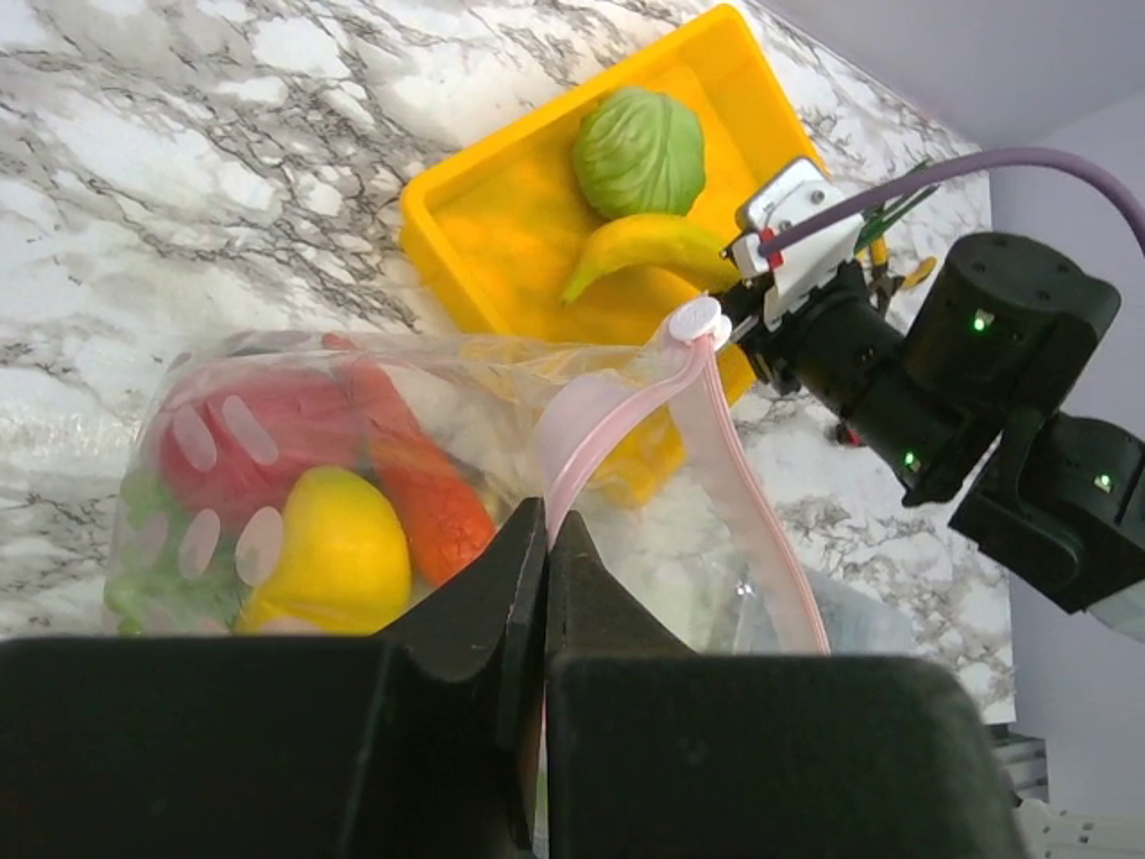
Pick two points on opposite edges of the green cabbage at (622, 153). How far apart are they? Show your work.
Real span ≈ 9.4 cm
Edges: (573, 153), (703, 153)
Span in the image = 703 - 573 = 130 px
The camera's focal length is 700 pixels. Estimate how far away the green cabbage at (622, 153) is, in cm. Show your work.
Distance from the camera = focal length · real span / span in the image = 700 · 9.4 / 130 = 50.6 cm
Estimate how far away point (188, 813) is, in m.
0.03
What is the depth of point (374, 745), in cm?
3.9
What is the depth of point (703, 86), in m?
0.63
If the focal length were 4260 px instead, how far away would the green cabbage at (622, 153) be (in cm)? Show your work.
Distance from the camera = focal length · real span / span in the image = 4260 · 9.4 / 130 = 308.0 cm
